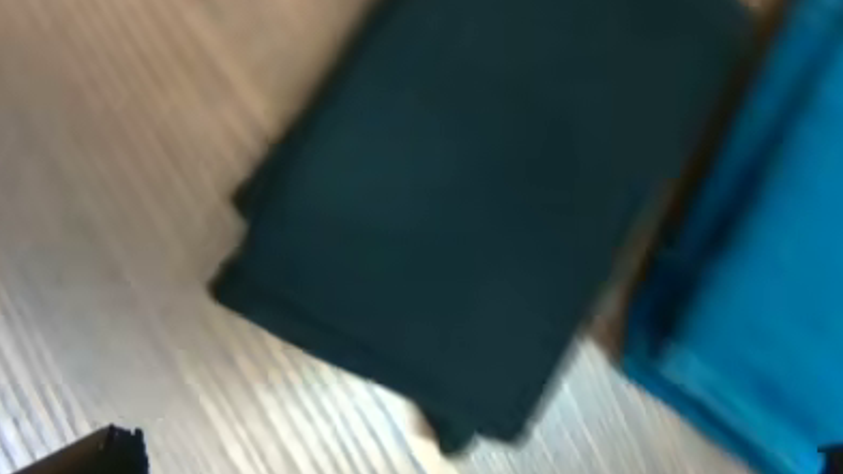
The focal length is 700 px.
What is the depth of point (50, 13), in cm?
27.7
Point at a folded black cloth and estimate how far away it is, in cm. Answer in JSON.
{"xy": [485, 181], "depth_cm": 28.5}
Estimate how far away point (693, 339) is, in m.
0.29
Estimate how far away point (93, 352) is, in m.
0.28
